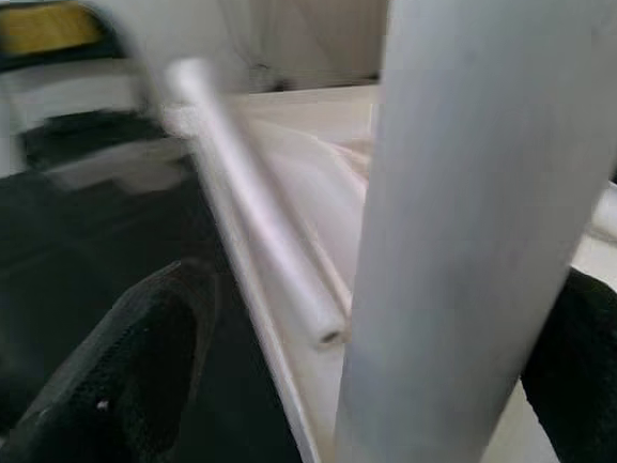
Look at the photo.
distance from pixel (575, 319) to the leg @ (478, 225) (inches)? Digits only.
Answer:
1.2
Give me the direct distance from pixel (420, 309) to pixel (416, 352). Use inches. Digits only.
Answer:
0.3
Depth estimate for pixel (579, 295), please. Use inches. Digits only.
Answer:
2.8
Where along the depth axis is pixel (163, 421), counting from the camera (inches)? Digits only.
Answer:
2.8
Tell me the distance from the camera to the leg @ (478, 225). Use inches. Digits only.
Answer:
2.1
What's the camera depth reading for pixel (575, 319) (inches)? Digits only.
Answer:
2.7
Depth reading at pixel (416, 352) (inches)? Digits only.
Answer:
2.6
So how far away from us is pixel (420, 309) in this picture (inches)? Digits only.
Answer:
2.5
